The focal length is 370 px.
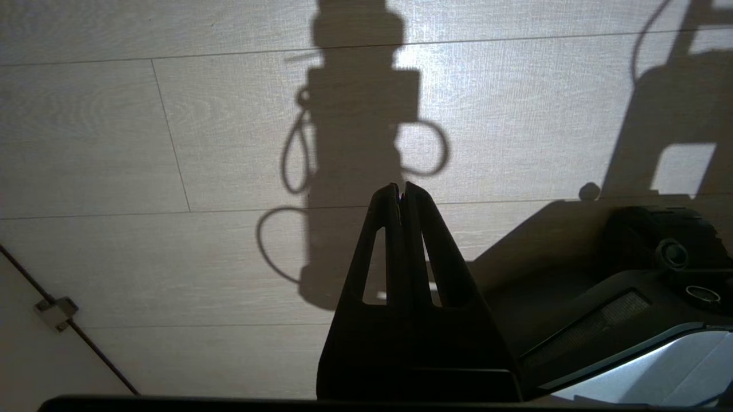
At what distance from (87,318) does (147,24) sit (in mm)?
471

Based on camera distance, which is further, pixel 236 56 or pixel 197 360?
pixel 197 360

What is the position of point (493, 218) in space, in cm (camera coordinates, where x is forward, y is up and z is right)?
(49.8, -1.3, 16.7)

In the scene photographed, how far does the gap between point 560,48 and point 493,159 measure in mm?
140

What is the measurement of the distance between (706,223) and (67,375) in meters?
0.884

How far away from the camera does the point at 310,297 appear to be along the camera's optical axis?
21.90 inches

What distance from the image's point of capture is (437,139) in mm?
459

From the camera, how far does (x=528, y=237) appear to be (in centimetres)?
50.7

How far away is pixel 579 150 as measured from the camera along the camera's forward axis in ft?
1.506

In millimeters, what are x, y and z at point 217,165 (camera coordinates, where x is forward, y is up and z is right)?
(479, 56, -193)

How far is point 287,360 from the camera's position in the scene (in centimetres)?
61.6

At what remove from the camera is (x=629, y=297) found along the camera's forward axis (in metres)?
0.309

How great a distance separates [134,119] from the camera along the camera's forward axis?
18.09 inches

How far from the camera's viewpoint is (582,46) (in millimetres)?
413

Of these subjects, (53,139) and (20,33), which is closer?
(20,33)

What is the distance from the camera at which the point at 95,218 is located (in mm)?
519

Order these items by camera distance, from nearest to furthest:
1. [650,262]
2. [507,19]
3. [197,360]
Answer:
[650,262] → [507,19] → [197,360]

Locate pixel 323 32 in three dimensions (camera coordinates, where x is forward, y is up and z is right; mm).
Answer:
(416, 196, -49)

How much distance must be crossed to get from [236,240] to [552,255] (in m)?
0.437

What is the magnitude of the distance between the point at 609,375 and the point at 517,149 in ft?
0.879

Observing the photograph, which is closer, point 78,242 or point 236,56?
point 236,56

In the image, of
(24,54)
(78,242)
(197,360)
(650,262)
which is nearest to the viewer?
(650,262)

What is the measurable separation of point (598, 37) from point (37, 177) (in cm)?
71.5
